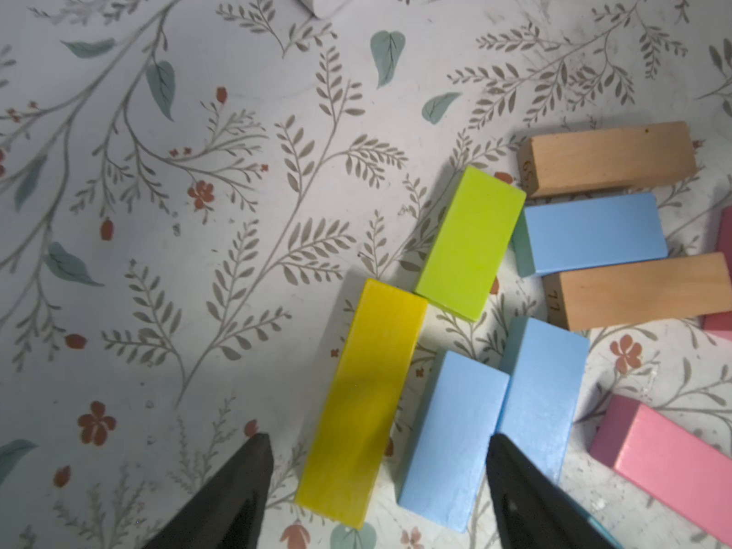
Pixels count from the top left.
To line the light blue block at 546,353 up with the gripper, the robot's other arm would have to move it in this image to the left.
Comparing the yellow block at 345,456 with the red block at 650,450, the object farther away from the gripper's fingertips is the red block.
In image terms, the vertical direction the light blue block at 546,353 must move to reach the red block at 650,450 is down.
